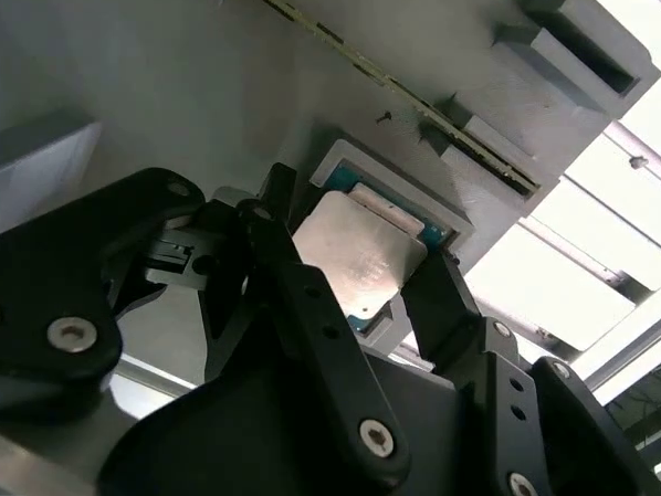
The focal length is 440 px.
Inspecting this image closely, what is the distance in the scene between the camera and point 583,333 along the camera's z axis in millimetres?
196

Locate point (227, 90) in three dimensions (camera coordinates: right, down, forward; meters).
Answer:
(-0.033, -0.051, 0.139)

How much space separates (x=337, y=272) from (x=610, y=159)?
0.354 ft

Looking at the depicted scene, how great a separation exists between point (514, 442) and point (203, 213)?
3.37 inches

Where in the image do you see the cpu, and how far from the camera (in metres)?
[358,254], 0.151 metres

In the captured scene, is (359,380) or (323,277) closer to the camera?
(359,380)

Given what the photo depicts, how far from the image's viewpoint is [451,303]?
13.2 centimetres

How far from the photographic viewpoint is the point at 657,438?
1.087m

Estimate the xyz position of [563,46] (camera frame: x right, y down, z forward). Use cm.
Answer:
(6.0, -5.2, 11.2)

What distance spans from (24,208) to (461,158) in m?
0.129

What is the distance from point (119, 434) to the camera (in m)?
0.061

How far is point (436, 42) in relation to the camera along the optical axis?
13.3 cm

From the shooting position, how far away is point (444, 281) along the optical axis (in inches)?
5.50

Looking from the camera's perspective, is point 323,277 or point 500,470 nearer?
point 500,470

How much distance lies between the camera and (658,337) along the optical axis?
0.197 m

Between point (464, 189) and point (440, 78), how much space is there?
39mm

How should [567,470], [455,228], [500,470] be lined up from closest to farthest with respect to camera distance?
[500,470] < [567,470] < [455,228]

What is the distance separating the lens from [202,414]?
0.212ft
